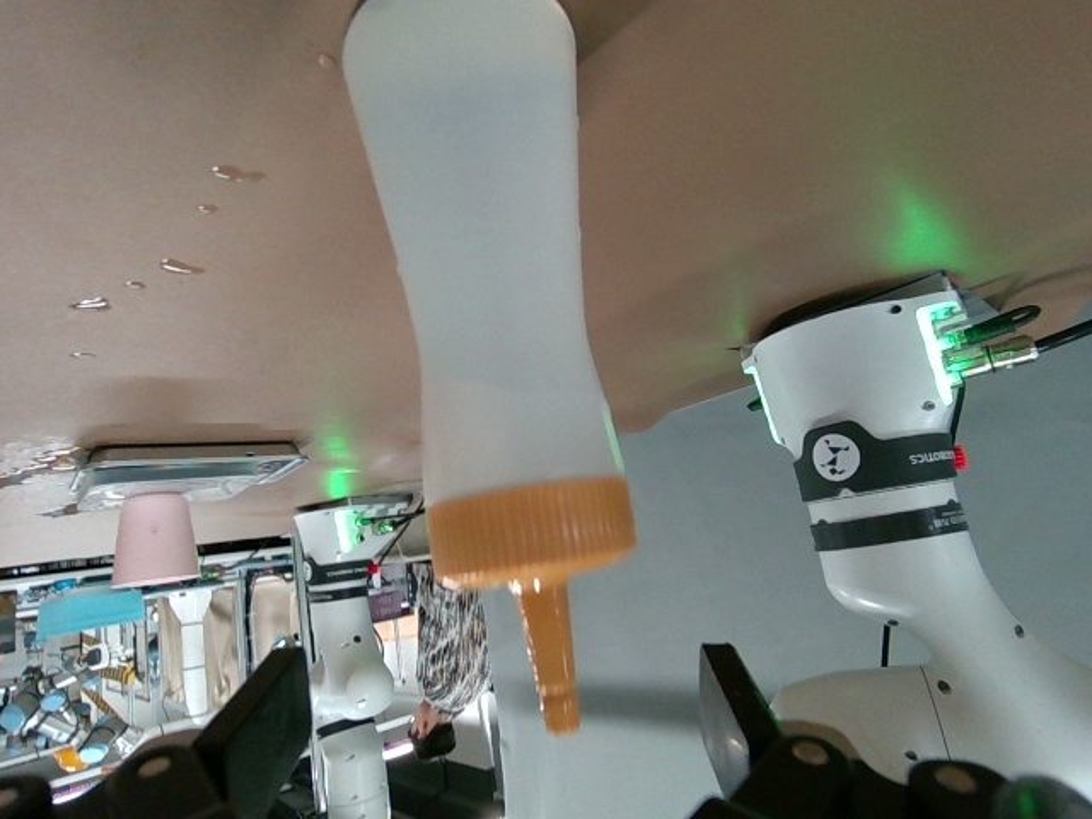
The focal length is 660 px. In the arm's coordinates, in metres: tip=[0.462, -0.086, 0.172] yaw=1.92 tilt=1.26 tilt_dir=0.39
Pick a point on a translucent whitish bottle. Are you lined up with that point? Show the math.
Translucent whitish bottle: pixel (461, 84)
Where the gripper would land if lowered straight down: (432, 43)
Error right in the picture: about 0.008 m
Error up in the picture: about 0.026 m (measured parallel to the ground, though from here the point appears below the landing spot)
Picture right, in the arm's axes = (cos(yaw), sin(yaw)) = (cos(1.92), sin(1.92)) = (-0.342, 0.940)
Picture up, in the arm's axes = (-sin(yaw), cos(yaw)) = (-0.940, -0.342)
Move = error right * picture right + error up * picture up = 0.008 * (-0.342, 0.940) + 0.026 * (-0.940, -0.342) = (-0.027, -0.001) m
Goal = tip + move = (0.462, -0.086) + (-0.027, -0.001) = (0.435, -0.087) m
Distance to move = sqrt((-0.027)^2 + (-0.001)^2) = 0.027 m
Lined up (within 0.02 m)? 0.027 >= 0.02, so no
